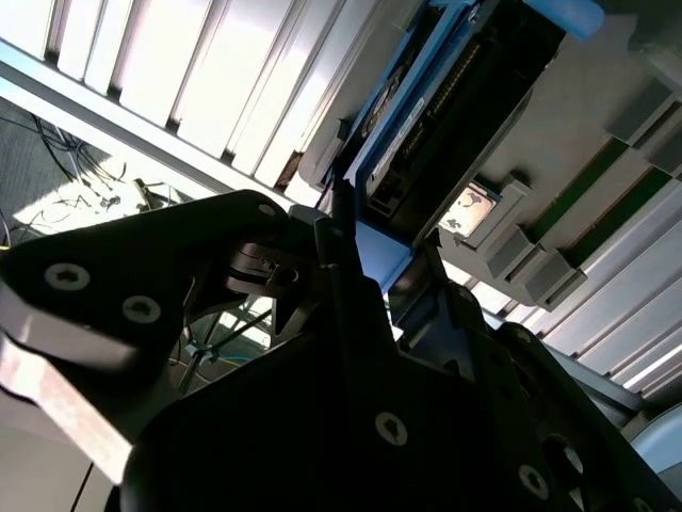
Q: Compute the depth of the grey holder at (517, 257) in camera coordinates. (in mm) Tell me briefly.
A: 272 mm from the camera.
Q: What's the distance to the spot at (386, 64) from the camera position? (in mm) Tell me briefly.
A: The depth is 238 mm.
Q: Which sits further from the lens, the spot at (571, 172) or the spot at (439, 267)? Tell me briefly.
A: The spot at (571, 172), by depth.
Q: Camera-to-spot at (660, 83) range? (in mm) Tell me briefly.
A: It's about 229 mm away.
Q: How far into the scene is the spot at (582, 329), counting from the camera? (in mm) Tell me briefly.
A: Around 336 mm.
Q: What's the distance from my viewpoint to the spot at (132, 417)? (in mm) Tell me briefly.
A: Somewhere near 61 mm.
